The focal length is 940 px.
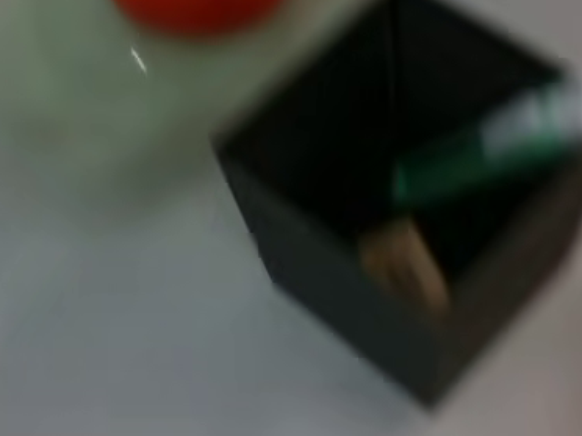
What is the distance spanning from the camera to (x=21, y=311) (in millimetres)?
334

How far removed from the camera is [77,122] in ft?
1.190

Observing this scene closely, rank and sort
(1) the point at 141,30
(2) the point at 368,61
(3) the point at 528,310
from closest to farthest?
(2) the point at 368,61 < (3) the point at 528,310 < (1) the point at 141,30

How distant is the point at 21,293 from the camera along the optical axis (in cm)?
33.7

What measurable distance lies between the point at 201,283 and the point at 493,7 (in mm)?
151

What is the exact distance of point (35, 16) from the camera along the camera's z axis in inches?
14.90

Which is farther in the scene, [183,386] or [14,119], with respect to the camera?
[14,119]

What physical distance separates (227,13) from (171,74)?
0.034m

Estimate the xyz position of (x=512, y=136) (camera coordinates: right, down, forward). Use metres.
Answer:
(0.055, -0.020, 0.241)

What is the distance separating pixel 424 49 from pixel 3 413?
185 millimetres

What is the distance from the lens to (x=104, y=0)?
1.233 ft

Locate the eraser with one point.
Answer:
(404, 261)

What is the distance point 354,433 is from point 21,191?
0.501 feet

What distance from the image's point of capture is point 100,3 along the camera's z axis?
1.233ft

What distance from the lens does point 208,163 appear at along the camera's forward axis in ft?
1.145

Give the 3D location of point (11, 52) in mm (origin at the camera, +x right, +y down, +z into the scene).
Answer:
(-113, -67, 376)

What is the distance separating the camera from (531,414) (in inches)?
11.79
